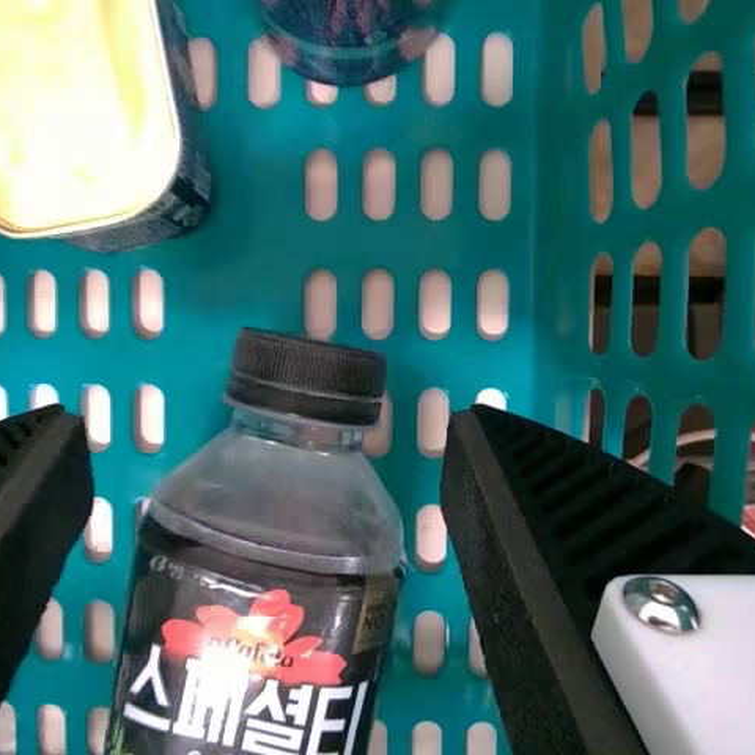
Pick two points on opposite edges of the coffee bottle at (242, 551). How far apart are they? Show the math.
Actual size ≈ 6.2 cm
Endpoints: (138, 535), (404, 577)
Apparent size = √((404 − 138)² + (577 − 535)²) = 269 px
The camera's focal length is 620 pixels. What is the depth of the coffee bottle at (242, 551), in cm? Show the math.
Distance = focal length × actual size / apparent size = 620 × 6.2 / 269 = 14.3 cm
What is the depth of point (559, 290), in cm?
17.9
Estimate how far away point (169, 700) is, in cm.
13.3
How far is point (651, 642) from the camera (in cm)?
6.0
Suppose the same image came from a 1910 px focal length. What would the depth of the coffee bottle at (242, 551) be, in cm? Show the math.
Distance = focal length × actual size / apparent size = 1910 × 6.2 / 269 = 44.0 cm
